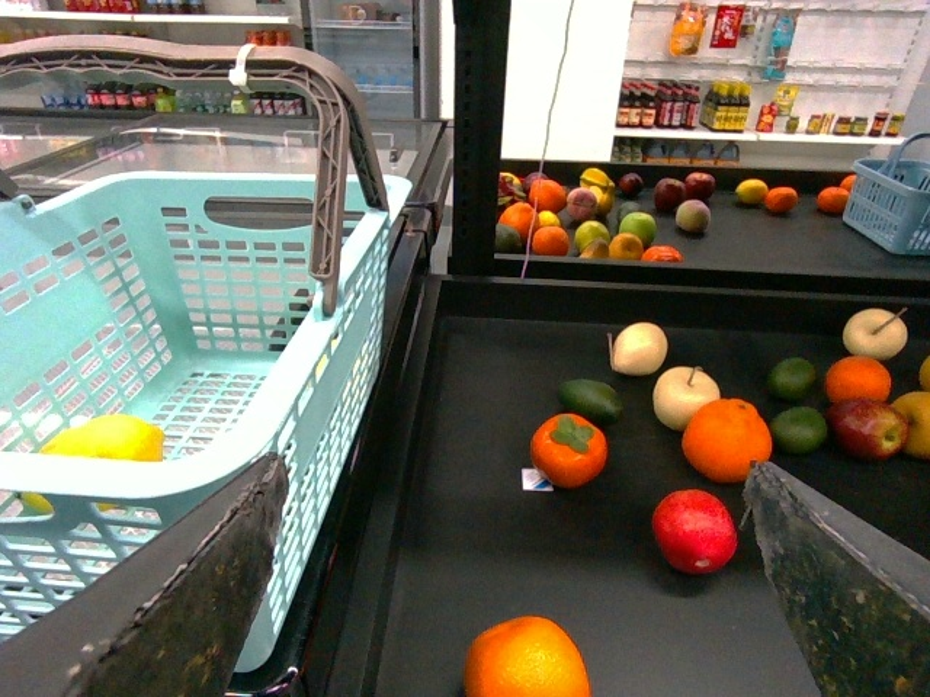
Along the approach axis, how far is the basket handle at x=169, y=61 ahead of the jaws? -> Roughly 9.8 inches
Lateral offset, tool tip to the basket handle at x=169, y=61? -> Left: 6.2 inches
